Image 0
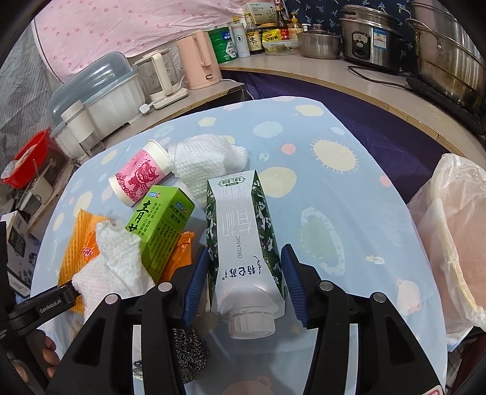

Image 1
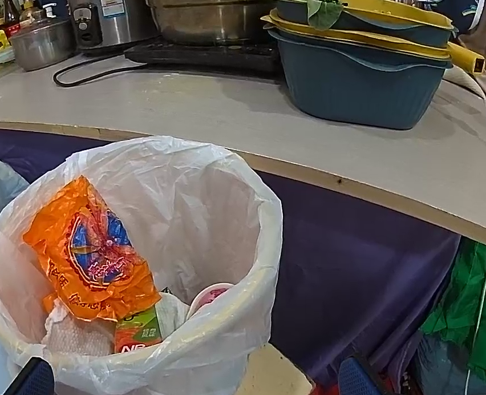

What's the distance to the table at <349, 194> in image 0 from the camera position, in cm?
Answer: ~18.5 cm
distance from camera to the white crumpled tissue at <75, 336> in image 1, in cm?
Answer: ~28.2 cm
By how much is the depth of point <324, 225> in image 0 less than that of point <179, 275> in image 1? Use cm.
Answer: 26.5 cm
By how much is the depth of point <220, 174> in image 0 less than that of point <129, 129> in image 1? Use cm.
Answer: 22.5 cm
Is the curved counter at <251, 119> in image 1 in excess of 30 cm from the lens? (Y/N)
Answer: Y
